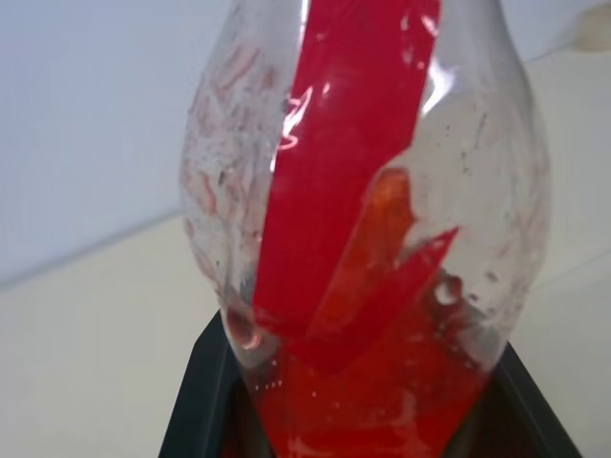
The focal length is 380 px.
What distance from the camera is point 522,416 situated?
6.3 centimetres

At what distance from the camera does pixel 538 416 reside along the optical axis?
63mm
